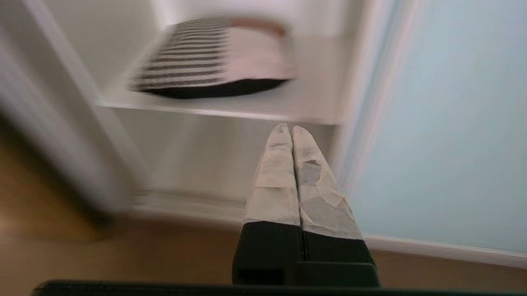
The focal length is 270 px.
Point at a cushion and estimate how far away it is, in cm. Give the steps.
Pixel: (218, 58)
Edges: (146, 61), (285, 53)
Size in pixels = sqrt((285 - 146)^2 + (61 - 53)^2) = 139 px
True size: about 38.3 cm
Distance = focal length * true size / size in pixels = 270 * 38.3 / 139 = 74.4 cm
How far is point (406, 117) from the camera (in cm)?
52.8
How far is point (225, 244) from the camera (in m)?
0.989
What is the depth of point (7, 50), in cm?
53.3
